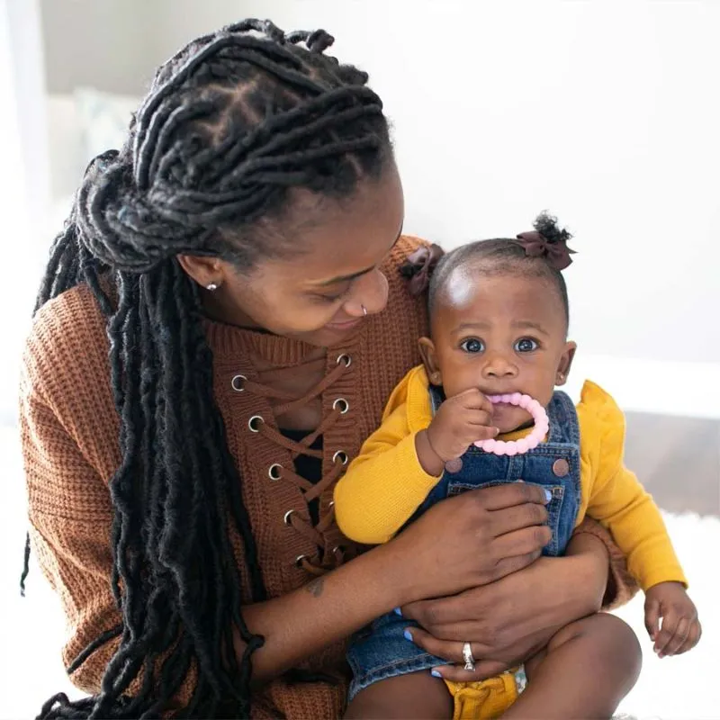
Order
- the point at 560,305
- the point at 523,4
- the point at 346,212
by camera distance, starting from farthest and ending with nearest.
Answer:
1. the point at 523,4
2. the point at 560,305
3. the point at 346,212

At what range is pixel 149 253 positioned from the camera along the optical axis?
918 mm

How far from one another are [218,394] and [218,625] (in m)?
0.27

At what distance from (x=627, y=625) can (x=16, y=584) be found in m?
1.03

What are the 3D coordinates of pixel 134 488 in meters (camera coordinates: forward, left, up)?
(1.05, 0.26, -0.15)

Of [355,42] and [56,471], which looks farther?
[355,42]

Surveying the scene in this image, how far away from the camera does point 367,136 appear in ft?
2.97

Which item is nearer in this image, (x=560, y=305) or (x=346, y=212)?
(x=346, y=212)

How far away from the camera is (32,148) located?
77.7 inches

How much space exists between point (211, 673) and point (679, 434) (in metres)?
1.38

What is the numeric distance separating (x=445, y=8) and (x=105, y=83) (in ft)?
2.80

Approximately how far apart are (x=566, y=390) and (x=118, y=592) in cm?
133

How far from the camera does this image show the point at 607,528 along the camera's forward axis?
1.23 m

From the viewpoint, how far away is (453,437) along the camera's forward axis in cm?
101

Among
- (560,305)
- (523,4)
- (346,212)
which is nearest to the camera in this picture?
(346,212)

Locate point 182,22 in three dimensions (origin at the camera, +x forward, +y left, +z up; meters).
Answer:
(2.35, 0.46, 0.88)

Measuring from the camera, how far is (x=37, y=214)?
2020 millimetres

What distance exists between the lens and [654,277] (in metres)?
2.09

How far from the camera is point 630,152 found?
2.04 m

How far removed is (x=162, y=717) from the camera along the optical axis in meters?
1.05

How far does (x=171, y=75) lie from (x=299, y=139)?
0.53 ft

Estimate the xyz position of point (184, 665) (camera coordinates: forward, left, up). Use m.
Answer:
(1.06, 0.21, -0.36)

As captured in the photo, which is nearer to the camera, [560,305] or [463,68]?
[560,305]
